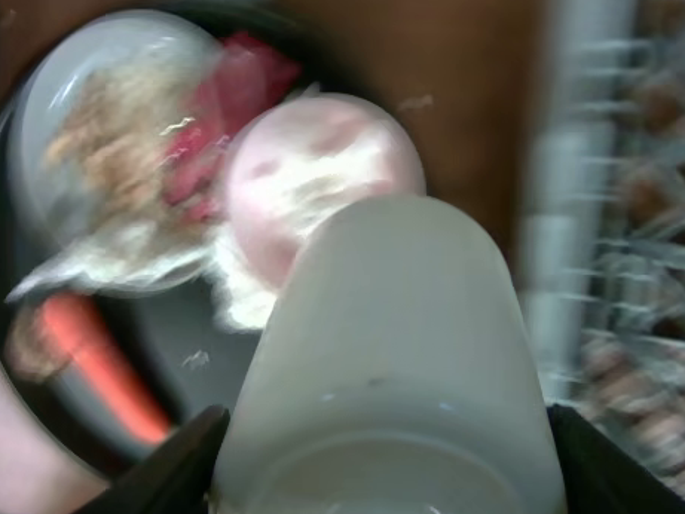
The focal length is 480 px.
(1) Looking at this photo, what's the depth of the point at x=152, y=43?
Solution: 0.347 m.
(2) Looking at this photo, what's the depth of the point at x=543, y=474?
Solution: 0.074 m.
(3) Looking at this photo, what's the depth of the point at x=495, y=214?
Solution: 0.306 m.
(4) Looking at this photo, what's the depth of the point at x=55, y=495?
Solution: 0.424 m.
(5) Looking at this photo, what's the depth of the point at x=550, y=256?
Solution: 0.293 m.
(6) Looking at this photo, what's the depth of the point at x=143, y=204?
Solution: 0.356 m.
